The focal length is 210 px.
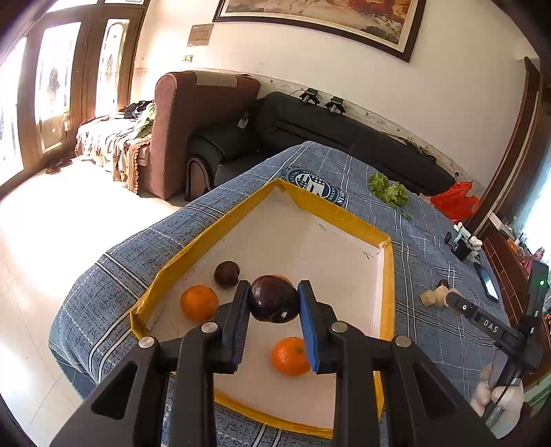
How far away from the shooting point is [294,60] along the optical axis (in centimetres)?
134.3

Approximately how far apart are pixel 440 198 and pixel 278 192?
1.272 m

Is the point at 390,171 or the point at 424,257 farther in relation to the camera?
the point at 390,171

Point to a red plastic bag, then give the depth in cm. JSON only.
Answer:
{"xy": [455, 201], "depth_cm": 94.7}

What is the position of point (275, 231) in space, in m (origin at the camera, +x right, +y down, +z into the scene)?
(0.001, 0.001, 0.303)

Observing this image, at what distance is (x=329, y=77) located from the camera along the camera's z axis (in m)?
1.338

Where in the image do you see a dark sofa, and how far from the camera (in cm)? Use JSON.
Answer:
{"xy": [310, 127], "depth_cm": 140.2}

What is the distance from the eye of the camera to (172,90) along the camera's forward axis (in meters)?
0.862

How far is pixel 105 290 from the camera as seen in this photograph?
153mm

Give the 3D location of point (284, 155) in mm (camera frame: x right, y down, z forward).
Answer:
(28, -202, 538)

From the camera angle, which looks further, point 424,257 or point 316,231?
point 424,257

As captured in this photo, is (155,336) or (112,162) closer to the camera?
(155,336)

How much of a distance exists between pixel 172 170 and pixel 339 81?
4.741 ft

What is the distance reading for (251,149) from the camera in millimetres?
1407

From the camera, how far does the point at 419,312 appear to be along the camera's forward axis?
0.860ft

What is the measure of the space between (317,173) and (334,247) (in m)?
0.263

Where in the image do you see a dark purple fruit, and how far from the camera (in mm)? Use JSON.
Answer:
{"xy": [274, 298], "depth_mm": 104}

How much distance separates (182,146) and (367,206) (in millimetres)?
1193

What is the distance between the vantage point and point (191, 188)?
139.3 centimetres

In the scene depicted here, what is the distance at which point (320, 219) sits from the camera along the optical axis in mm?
357
